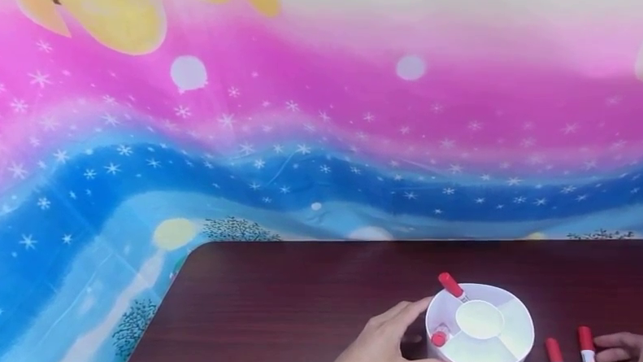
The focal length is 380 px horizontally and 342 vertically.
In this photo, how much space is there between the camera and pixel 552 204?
0.49 m

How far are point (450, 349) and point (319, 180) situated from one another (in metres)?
0.31

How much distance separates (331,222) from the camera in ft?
2.07

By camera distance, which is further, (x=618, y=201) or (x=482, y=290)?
(x=618, y=201)

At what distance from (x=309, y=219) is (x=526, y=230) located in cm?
35.1

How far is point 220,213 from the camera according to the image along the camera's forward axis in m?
0.67

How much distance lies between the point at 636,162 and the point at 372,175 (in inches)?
12.50

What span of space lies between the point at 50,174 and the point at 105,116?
0.336 feet

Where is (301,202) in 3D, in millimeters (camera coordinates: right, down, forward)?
(-30, 38, 596)

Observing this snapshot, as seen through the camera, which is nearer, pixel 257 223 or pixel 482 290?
pixel 482 290

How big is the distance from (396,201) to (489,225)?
0.16 metres

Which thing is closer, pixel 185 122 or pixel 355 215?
pixel 185 122

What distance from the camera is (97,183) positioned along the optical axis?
57.9 cm

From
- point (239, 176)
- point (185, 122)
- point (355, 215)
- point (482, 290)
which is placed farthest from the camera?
point (355, 215)

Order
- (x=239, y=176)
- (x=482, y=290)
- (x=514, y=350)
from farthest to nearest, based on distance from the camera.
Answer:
(x=239, y=176) → (x=482, y=290) → (x=514, y=350)

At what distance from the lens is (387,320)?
0.42m

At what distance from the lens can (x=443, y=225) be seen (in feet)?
1.89

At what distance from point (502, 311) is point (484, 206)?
0.551 feet

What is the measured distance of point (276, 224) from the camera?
657 millimetres

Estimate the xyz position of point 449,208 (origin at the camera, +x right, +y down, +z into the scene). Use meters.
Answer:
(0.182, 0.043, 0.528)

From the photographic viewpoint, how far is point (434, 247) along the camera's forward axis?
651 mm

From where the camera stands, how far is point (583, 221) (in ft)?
1.83

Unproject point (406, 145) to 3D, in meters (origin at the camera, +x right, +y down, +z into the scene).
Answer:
(0.099, -0.046, 0.442)
